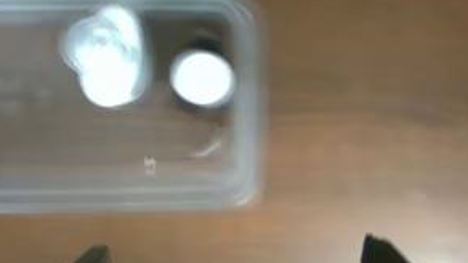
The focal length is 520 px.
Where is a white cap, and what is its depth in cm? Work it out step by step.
Position in the image: (201, 69)
Edges: (170, 78), (234, 78)
Size in pixels = 234 - 170 = 64 px
True size ≈ 3.7 cm
Distance = focal length × true size / size in pixels = 520 × 3.7 / 64 = 30.1 cm
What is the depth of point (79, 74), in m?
0.412
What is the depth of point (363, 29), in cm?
41.8
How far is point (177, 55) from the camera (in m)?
0.414
